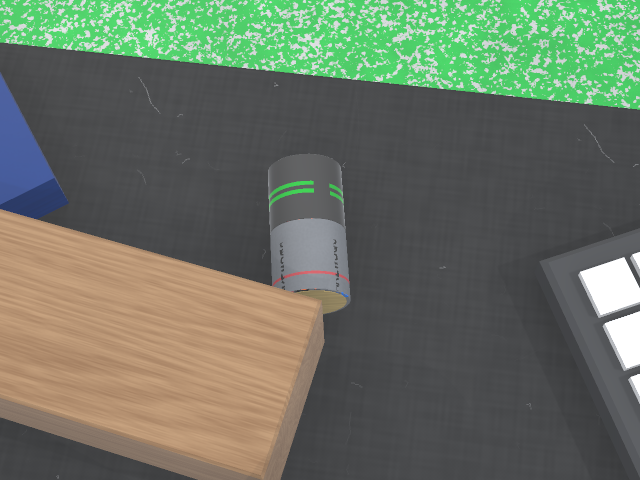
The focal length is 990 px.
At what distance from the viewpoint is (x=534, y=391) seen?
331 millimetres

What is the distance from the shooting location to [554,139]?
0.369m

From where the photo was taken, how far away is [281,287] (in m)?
0.324

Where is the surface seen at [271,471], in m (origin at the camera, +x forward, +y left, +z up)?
(0.292, 0.014, -0.068)

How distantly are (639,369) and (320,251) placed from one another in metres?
0.109

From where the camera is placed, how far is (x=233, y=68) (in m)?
0.384

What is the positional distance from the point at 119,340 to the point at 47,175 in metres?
0.080

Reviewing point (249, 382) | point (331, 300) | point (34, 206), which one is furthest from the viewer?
point (34, 206)

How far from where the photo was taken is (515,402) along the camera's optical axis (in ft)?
1.080

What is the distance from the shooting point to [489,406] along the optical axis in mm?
329

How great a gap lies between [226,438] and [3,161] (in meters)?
0.135

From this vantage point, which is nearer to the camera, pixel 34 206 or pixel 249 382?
pixel 249 382

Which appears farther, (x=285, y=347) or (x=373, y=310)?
(x=373, y=310)

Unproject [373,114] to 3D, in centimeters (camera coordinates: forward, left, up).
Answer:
(37.5, -2.0, 4.7)

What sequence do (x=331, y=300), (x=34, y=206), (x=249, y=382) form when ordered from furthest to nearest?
(x=34, y=206) > (x=331, y=300) > (x=249, y=382)

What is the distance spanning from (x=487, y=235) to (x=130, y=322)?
0.132 m

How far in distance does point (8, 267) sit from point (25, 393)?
0.135ft

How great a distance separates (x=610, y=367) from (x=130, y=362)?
0.152m

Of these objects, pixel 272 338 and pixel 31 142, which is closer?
pixel 272 338

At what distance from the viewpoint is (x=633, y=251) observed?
13.19 inches

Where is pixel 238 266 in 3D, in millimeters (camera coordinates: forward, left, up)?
(351, 29, -9)

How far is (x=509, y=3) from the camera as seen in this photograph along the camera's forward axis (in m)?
1.195

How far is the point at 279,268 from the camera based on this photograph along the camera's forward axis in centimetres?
32.7
